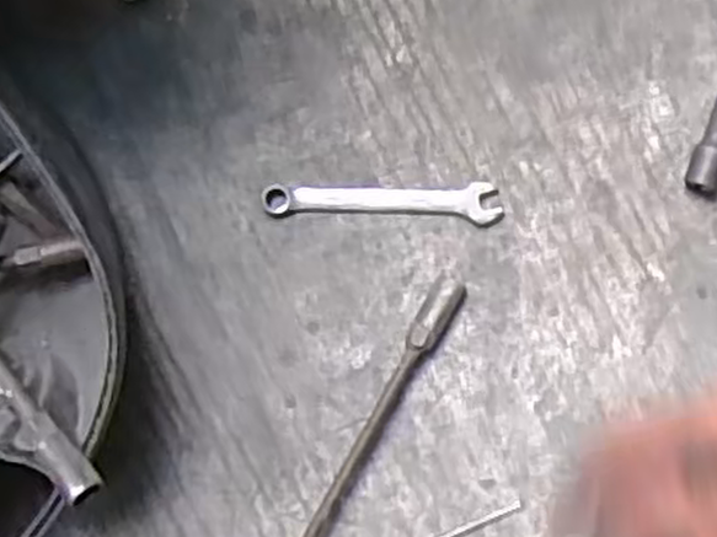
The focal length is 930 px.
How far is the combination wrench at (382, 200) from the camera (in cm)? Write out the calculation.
Edge pixels: (262, 203), (502, 205)
Physical size across the line of sight ~ 15.3 cm
Size in pixels = sqrt((502 - 262)**2 + (205 - 203)**2) = 240 px
Distance = focal length * physical size / size in pixels = 930 * 15.3 / 240 = 59.3 cm
